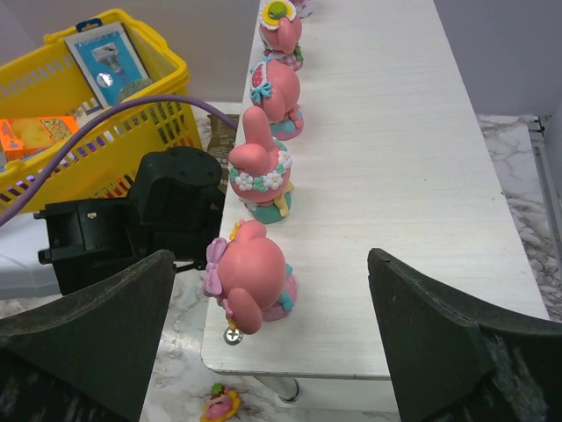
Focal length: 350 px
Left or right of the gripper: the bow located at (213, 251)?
From what I can see, left.
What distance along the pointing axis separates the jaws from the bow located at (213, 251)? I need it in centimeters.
Roughly 1.8 cm.
